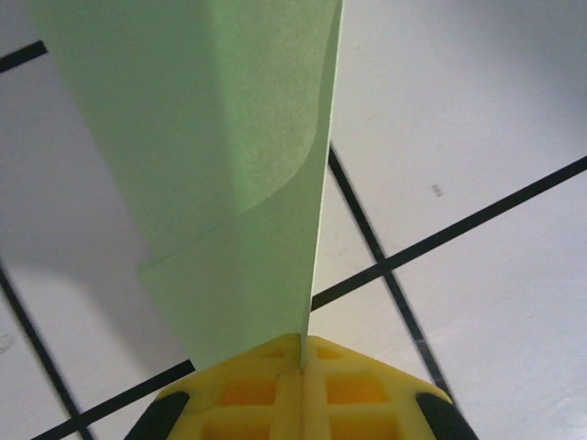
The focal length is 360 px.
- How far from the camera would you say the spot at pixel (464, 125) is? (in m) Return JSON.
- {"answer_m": 0.110}
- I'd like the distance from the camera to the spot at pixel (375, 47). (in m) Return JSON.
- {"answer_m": 0.107}
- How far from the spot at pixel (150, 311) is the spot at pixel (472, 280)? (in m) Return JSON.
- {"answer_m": 0.097}
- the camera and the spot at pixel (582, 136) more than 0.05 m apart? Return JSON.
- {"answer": true}
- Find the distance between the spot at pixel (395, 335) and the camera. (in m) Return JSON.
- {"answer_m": 0.109}
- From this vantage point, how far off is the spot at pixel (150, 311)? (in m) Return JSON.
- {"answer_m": 0.105}
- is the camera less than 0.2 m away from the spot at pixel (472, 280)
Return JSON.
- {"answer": true}
